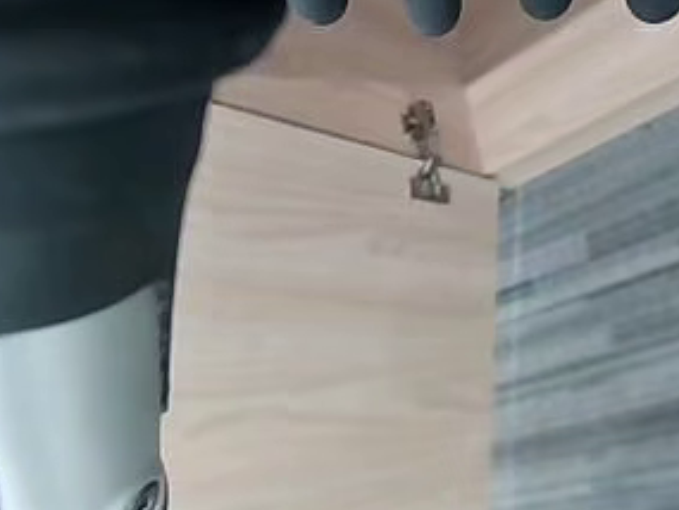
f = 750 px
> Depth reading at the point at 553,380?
75.4 centimeters
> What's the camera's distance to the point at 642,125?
70.0 centimeters
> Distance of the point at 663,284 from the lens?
67.8 centimeters
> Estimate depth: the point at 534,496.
76.2 centimeters
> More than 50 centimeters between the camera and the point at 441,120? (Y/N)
Y
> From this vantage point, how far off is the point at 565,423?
74.2 centimeters
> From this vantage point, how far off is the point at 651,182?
69.1 centimeters
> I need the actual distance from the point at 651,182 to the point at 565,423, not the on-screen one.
25.0 centimeters
